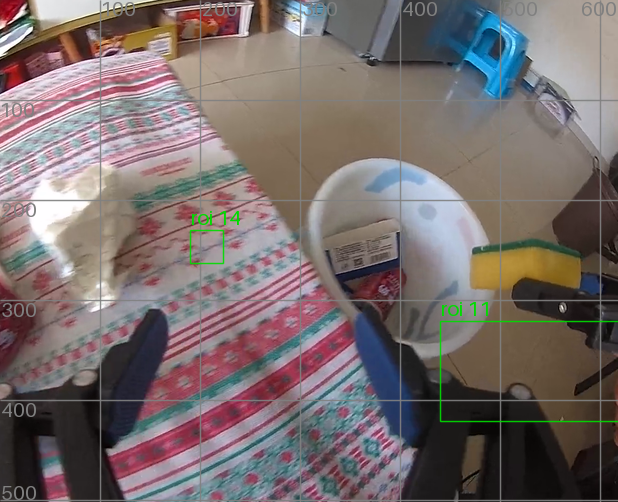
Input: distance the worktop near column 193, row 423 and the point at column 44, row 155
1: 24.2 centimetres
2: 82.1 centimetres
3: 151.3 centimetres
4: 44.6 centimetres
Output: 1
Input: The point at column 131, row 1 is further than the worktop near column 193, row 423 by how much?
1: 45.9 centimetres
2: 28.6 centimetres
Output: 1
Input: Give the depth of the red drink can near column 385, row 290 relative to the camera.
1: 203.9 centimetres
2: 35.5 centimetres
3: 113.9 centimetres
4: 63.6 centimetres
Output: 2
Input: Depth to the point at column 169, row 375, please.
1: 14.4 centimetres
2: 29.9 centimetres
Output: 1
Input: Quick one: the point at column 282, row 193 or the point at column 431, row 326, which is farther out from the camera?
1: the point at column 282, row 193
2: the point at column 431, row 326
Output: 1
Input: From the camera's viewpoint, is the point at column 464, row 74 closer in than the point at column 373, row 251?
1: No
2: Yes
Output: 1
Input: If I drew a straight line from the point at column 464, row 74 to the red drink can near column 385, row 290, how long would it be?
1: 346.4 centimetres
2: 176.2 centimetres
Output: 2
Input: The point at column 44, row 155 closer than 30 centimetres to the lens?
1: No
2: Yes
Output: 2
